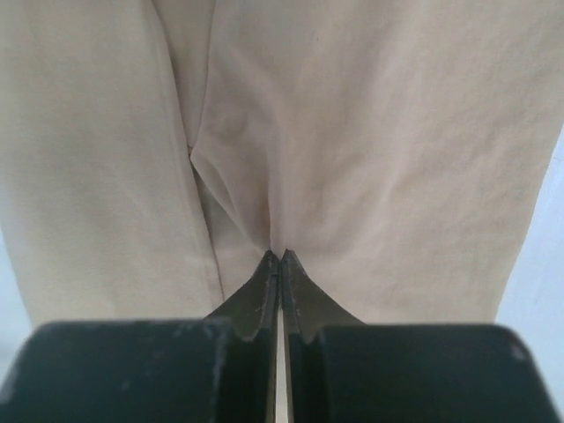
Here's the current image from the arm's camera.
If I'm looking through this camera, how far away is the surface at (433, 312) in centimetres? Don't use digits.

Nineteen centimetres

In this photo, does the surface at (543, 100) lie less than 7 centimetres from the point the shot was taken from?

No

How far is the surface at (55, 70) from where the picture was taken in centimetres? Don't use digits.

Thirteen centimetres

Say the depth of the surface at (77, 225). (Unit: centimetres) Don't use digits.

Fifteen centimetres

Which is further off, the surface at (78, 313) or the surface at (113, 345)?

The surface at (78, 313)

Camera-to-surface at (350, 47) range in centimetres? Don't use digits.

Thirteen centimetres

